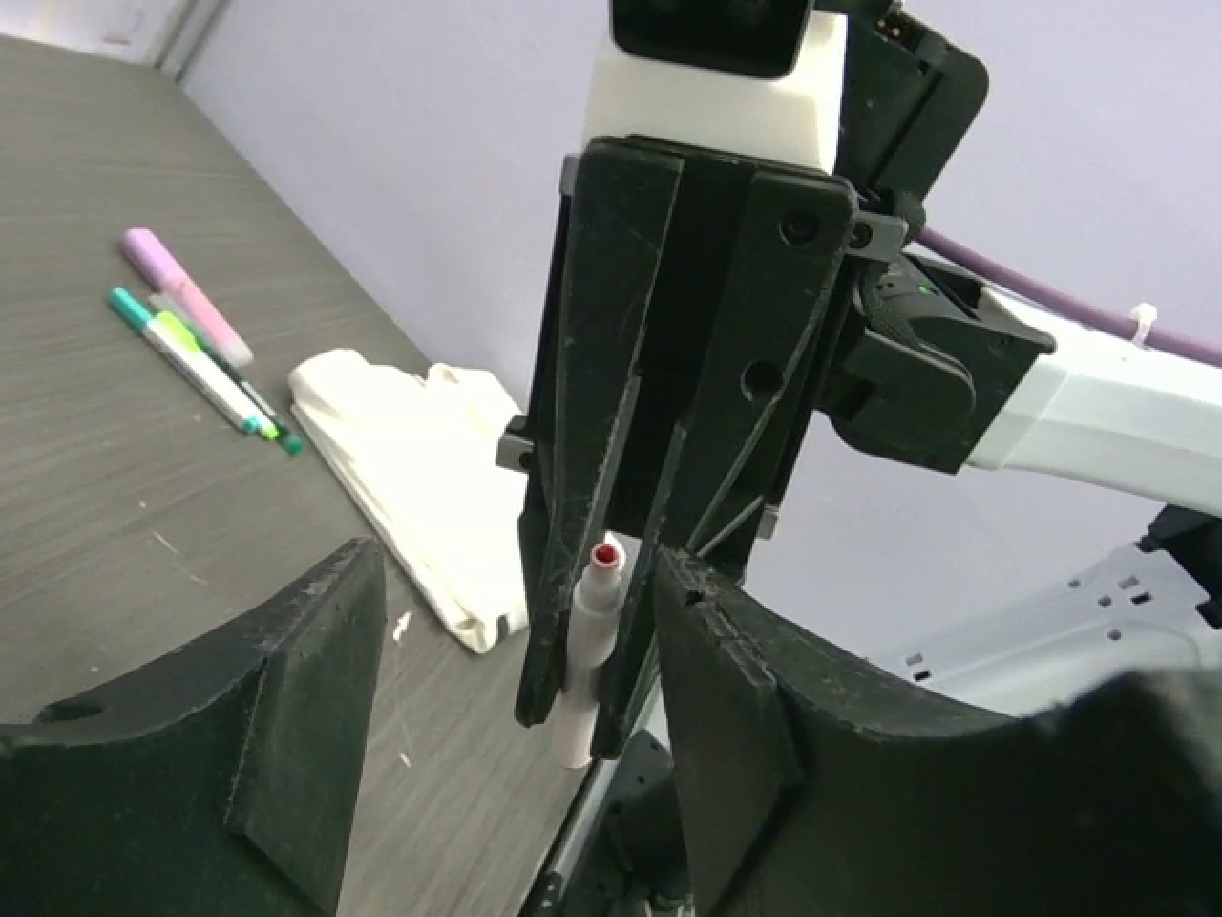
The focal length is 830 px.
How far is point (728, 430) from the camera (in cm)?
17.0
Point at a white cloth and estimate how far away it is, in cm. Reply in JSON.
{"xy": [403, 430], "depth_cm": 59.4}
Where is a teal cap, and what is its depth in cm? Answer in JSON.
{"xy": [123, 300], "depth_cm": 51.0}
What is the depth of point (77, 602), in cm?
37.1
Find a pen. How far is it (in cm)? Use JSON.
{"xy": [163, 329], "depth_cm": 51.6}
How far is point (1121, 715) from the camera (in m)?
0.035
